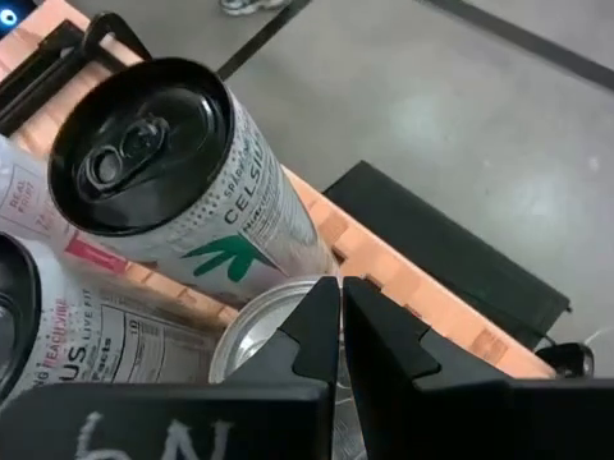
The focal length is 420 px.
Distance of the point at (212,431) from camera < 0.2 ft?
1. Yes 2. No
1. Yes
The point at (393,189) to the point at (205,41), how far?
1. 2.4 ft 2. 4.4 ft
2. 4.4 ft
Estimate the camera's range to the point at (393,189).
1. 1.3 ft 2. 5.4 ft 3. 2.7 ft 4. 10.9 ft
3. 2.7 ft
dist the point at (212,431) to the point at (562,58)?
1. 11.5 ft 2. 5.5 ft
2. 5.5 ft
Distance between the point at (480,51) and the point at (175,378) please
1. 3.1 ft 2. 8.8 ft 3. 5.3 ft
3. 5.3 ft
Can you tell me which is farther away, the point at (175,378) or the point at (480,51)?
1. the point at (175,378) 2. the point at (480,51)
2. the point at (480,51)
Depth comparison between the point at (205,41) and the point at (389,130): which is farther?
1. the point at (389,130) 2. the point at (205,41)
2. the point at (205,41)
